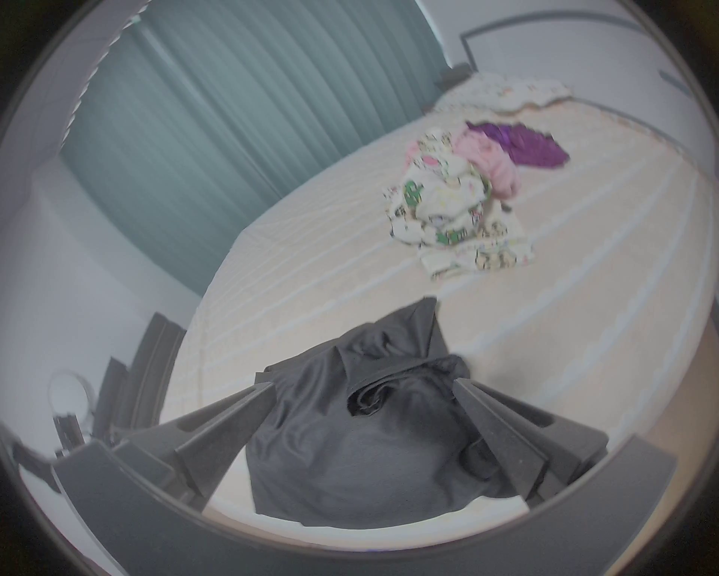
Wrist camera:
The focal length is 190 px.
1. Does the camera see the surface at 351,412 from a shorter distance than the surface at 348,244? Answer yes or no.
Yes.
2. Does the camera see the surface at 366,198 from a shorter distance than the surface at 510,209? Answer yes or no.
No.
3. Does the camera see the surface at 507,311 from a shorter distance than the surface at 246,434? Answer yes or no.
No.
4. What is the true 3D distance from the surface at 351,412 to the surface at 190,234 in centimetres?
About 222.4 centimeters.
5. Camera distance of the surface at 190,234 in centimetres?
About 149.7 centimeters.
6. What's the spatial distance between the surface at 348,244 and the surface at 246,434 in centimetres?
About 37.0 centimeters.
